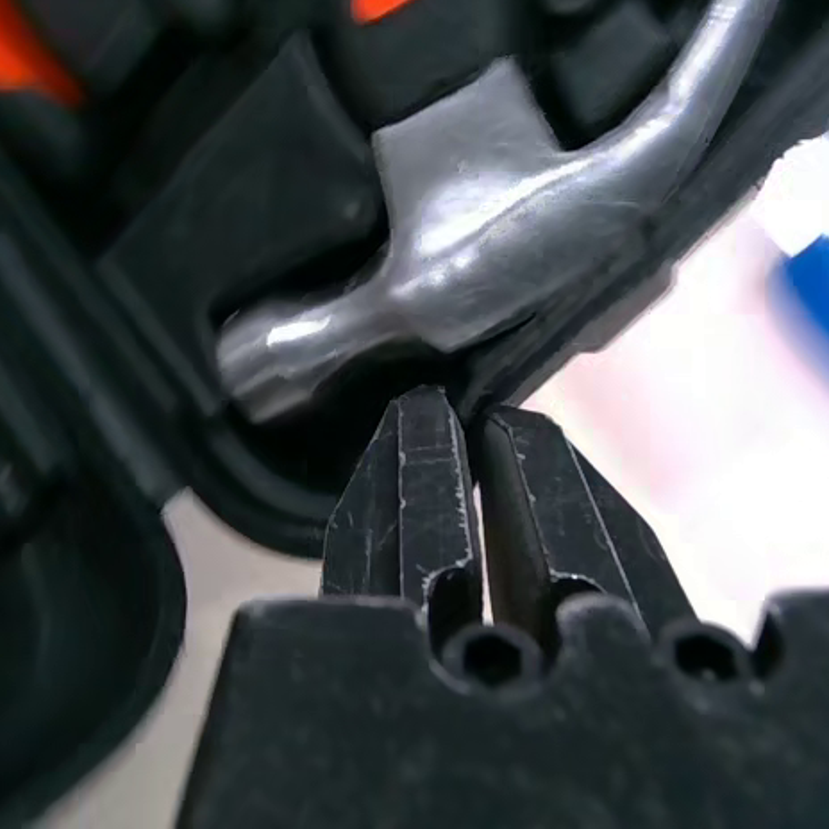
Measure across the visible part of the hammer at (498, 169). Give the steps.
Actual size ~ 3.5 cm
Opposite edges: (454, 94), (566, 283)
Size in the image = sqrt((566 - 454)**2 + (283 - 94)**2) = 220 px
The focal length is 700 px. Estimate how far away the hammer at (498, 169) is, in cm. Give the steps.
Distance from the camera = focal length * actual size / size in the image = 700 * 3.5 / 220 = 11.1 cm
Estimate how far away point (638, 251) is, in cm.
10.6
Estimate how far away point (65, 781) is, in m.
0.117
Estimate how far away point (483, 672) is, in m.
0.063
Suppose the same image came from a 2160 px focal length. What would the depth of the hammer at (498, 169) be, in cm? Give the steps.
Distance from the camera = focal length * actual size / size in the image = 2160 * 3.5 / 220 = 34.4 cm
